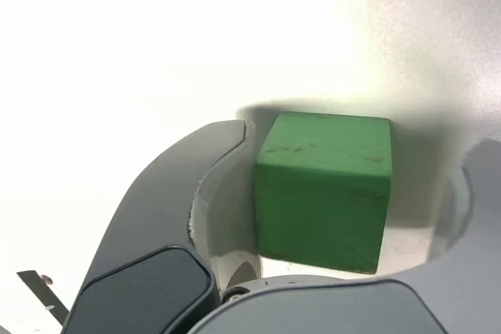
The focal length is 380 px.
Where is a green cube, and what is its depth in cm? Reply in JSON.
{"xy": [324, 191], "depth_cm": 11.3}
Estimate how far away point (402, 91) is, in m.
0.132
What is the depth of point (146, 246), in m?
0.075
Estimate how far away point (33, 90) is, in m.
0.177
